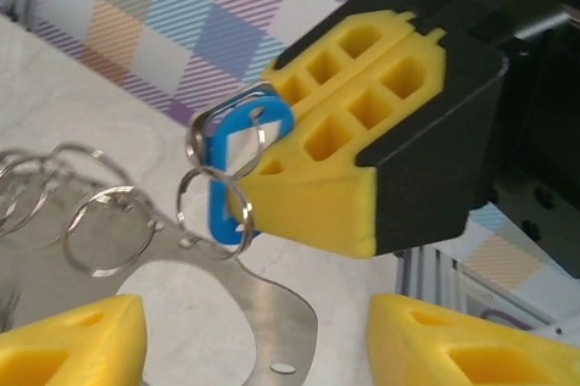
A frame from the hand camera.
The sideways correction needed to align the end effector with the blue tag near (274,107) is 4 millimetres right.
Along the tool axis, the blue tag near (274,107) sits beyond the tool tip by 36 millimetres.
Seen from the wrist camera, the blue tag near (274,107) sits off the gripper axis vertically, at 30 millimetres up.
